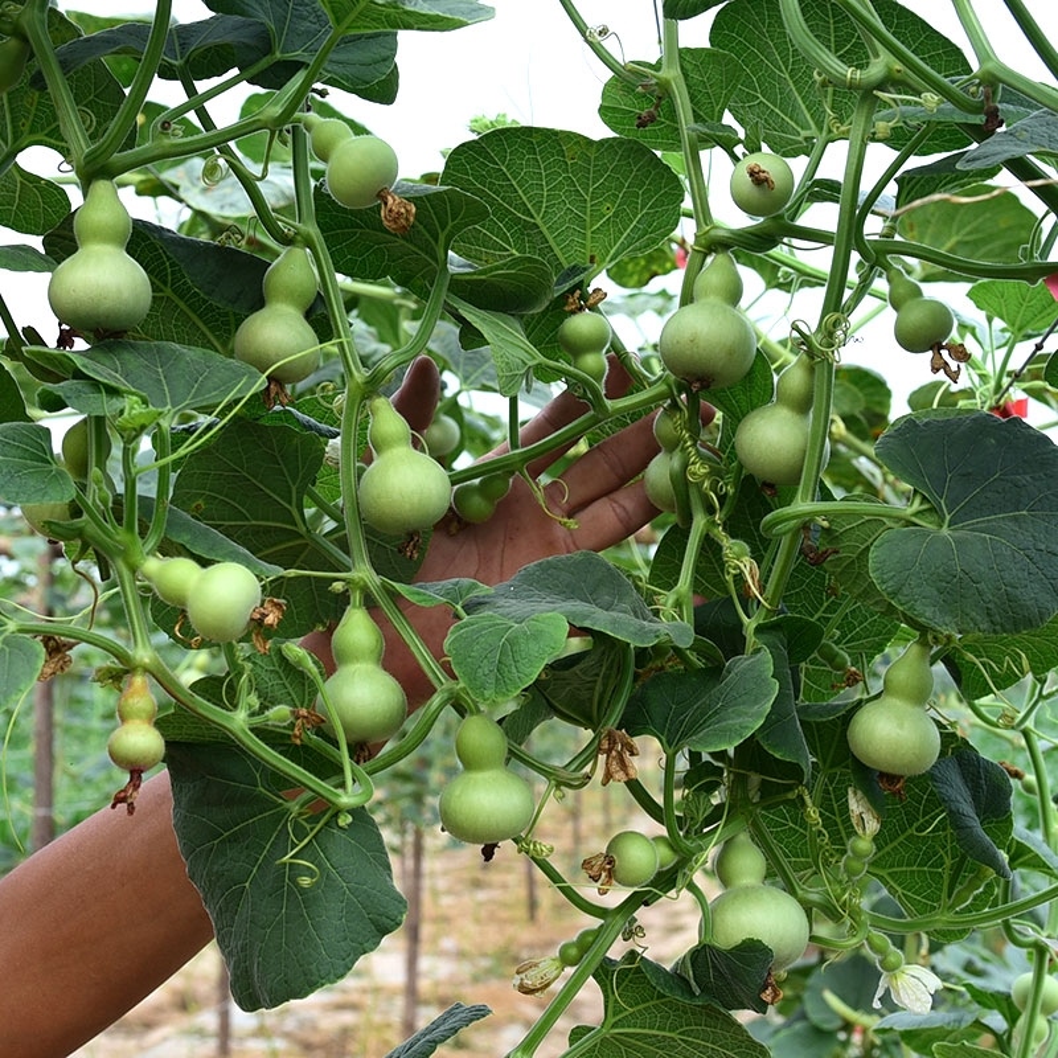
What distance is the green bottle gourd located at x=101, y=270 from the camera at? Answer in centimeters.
That's 94.3 cm.
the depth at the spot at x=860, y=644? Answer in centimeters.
I'd say 119.6 cm.
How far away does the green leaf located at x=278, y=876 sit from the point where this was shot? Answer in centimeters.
The green leaf located at x=278, y=876 sits about 104.9 cm away.
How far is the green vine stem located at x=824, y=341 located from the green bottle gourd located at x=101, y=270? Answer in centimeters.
~37.0 cm
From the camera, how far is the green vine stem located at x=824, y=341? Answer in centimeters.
Its depth is about 104.5 cm.
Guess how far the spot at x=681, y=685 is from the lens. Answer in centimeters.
Close to 106.7 cm.
